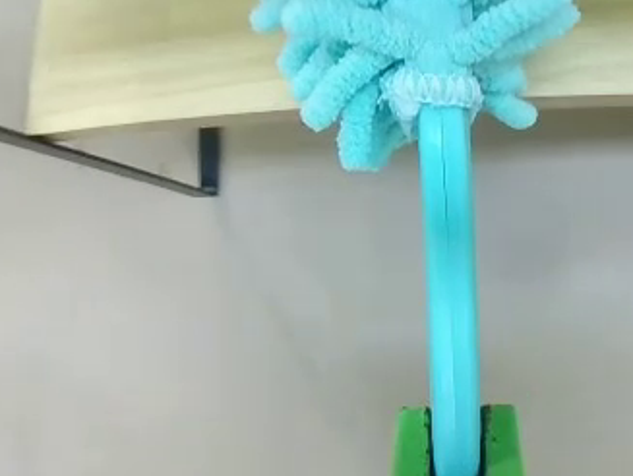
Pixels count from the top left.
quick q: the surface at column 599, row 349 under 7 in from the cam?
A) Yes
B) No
B

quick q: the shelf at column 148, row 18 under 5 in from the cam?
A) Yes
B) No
B

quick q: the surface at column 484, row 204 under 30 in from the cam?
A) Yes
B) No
A

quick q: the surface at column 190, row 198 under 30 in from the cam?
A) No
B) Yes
B

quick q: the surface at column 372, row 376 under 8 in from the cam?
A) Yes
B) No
B

